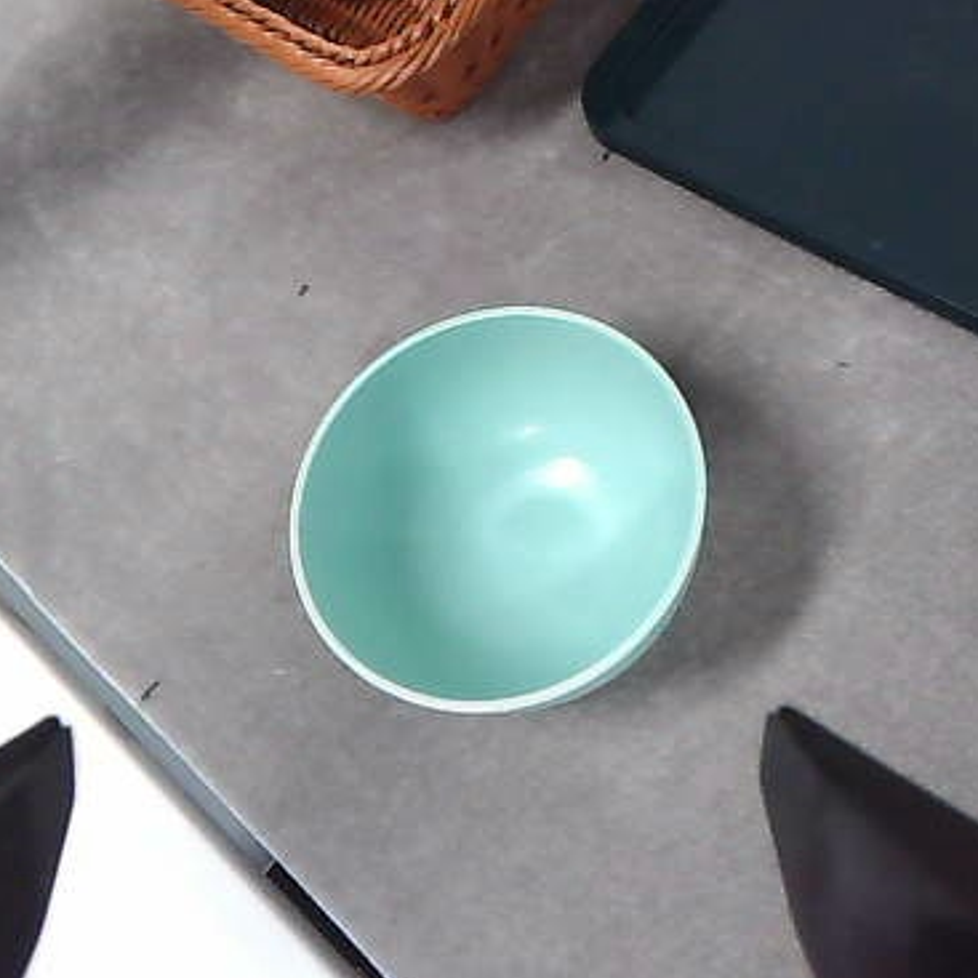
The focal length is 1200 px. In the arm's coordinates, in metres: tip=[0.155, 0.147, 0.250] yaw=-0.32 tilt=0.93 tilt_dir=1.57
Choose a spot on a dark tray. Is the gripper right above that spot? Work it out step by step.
Dark tray: pixel (958, 81)
Going straight down, the gripper lands at: (758, 973)
Offset right in the image ≈ 0.098 m
Offset up in the image ≈ 0.260 m
Image right, in the arm's axes = (cos(yaw), sin(yaw)) = (cos(-0.32), sin(-0.32)) = (0.949, -0.315)
Image up, in the arm's axes = (-sin(yaw), cos(yaw)) = (0.315, 0.949)
Move = offset right · image right + offset up · image up = 0.098 · (0.949, -0.315) + 0.260 · (0.315, 0.949) = (0.175, 0.216) m
Target = tip + move = (0.155, 0.147) + (0.175, 0.216) = (0.330, 0.363) m
Distance to move = √(0.175² + 0.216²) = 0.278 m
Lined up (within 0.02 m)? 0.278 ≥ 0.02, so no
